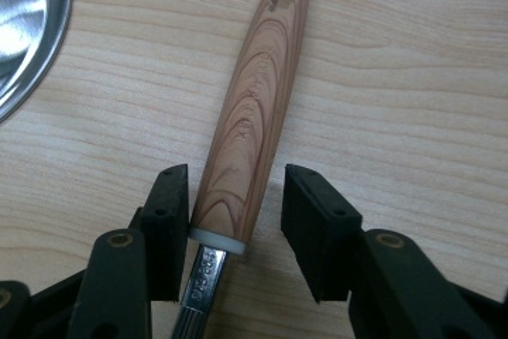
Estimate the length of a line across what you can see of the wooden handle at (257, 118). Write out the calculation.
Real span: about 2.2 cm
Opposite edges: (223, 109), (281, 126)
Span in pixels = sqrt((281 - 223)^2 + (126 - 109)^2) = 60 px
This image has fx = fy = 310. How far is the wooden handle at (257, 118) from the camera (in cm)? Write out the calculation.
Depth = focal length * real span / span in pixels = 310 * 2.2 / 60 = 11.4 cm
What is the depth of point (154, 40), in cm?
13.4
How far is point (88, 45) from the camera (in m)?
0.14
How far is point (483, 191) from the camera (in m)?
0.11
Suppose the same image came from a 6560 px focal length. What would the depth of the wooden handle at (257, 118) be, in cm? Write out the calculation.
Depth = focal length * real span / span in pixels = 6560 * 2.2 / 60 = 240.5 cm
